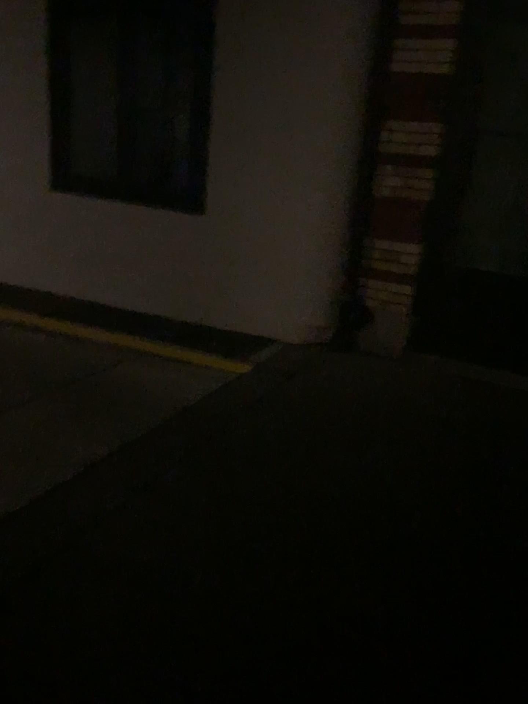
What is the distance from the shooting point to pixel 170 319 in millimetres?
4785

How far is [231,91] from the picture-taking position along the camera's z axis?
13.6 feet

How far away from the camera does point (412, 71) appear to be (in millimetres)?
3725

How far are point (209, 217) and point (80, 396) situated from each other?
184 centimetres

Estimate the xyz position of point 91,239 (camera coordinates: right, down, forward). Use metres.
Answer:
(-1.44, -0.88, 4.93)

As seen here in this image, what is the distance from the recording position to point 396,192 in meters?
3.97

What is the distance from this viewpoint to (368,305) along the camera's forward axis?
424 cm

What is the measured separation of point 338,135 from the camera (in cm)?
388

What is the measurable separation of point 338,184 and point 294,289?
802 mm

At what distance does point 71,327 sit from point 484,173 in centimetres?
314

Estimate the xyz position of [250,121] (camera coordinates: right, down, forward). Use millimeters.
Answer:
(-89, -1565, 4129)

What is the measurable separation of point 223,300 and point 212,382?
1.18 meters

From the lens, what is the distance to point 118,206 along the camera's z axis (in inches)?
188

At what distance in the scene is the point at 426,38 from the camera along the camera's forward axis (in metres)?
3.65

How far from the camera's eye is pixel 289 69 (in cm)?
391

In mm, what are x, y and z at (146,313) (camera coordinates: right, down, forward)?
(-968, -254, 4863)
